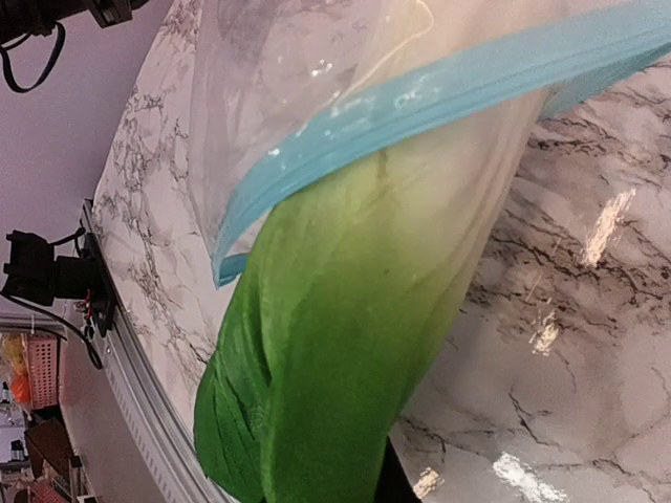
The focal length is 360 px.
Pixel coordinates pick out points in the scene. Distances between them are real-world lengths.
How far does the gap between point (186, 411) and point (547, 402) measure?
273 millimetres

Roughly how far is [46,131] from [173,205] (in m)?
0.40

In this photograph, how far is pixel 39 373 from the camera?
0.67 metres

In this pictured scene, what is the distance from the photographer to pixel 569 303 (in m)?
0.12

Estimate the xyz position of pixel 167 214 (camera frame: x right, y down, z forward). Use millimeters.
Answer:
(-155, -33, 326)

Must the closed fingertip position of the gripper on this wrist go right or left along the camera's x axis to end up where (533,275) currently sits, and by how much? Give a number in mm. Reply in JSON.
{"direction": "right", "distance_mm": 79}

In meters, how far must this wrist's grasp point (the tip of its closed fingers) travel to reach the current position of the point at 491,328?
0.08

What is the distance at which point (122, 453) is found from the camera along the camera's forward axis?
0.38m

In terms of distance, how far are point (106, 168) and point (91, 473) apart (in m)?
0.57

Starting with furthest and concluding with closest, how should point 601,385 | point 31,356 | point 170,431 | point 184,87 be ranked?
point 31,356, point 184,87, point 170,431, point 601,385

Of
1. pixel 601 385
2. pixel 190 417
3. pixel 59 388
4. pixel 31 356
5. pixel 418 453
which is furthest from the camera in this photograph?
pixel 59 388

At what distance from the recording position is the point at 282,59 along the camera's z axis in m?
0.24

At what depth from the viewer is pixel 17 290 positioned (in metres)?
0.34

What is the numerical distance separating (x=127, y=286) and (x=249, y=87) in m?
0.27

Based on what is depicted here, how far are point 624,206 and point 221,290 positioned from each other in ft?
0.80

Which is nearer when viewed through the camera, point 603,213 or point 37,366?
point 603,213

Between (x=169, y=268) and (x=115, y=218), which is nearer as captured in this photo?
(x=169, y=268)

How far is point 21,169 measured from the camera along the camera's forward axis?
459 mm

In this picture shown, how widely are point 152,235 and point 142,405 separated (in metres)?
0.18

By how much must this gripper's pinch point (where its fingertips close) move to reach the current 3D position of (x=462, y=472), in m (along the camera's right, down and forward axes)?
(0.058, 0.048, 0.039)

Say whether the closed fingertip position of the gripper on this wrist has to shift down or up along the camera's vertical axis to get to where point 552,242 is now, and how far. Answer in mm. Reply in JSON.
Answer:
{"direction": "up", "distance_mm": 54}

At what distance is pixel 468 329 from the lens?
143mm

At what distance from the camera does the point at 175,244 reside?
0.31 m

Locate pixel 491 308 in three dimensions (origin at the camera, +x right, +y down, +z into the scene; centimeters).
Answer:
(6.7, 2.5, 13.7)

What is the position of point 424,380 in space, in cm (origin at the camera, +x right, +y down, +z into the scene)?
(4.3, 5.9, 15.2)

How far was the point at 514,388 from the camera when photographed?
126 millimetres
